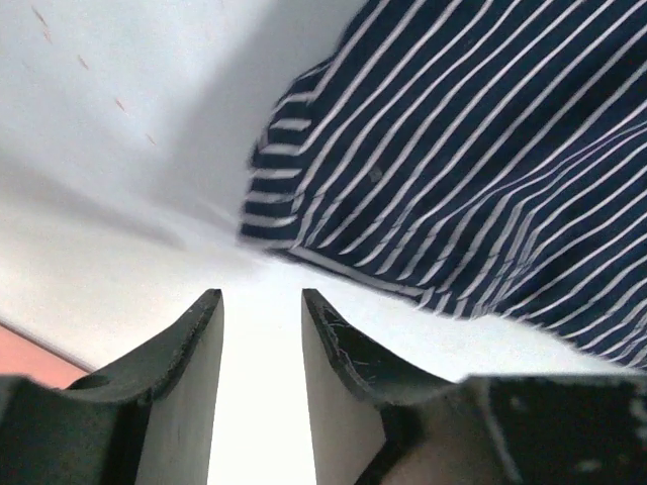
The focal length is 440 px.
How far forward along the approach axis does the striped underwear @ (471, 161) sit relative to the gripper's fingertips? Tell me briefly.
Answer:
About 2.1 centimeters along the axis.
In the photo, does the striped underwear @ (471, 161) appear to the left of the hand? Answer yes or no.
Answer:
no
